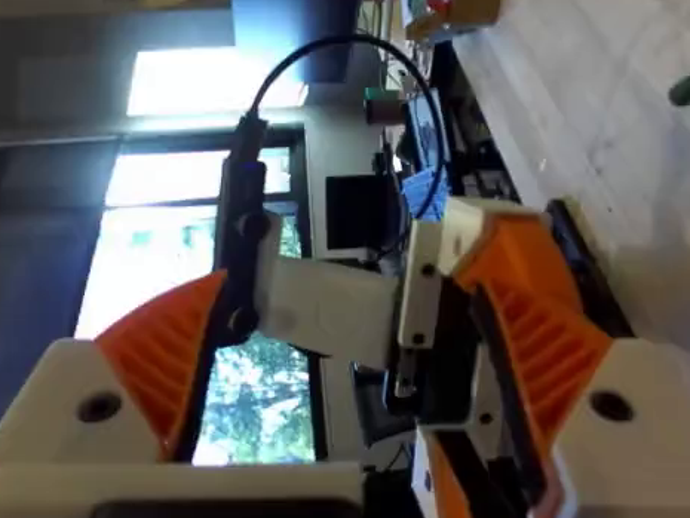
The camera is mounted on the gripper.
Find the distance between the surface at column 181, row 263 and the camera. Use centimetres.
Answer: About 312.8 cm
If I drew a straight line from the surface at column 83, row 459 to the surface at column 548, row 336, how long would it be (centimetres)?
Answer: About 10.2 cm
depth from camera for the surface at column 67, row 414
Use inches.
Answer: About 4.2 in
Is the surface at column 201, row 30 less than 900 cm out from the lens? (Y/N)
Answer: Y
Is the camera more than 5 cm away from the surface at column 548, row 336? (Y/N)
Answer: Y
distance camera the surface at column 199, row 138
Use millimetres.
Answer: About 3469 mm
